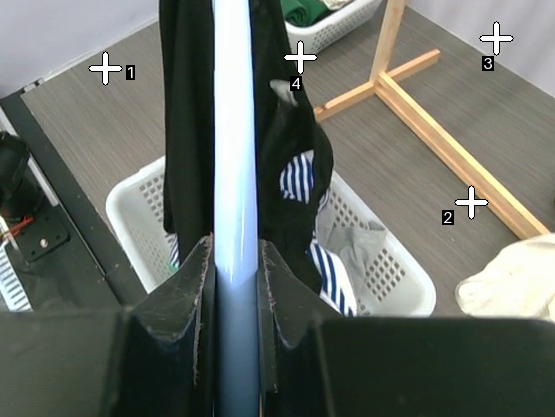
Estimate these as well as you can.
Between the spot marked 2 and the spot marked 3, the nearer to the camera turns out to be the spot marked 2.
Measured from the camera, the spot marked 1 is 79.5cm away.
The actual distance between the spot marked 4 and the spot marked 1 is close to 36.7cm.
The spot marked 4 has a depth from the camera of 77.3cm.
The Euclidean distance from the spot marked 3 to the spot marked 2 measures 31.7cm.
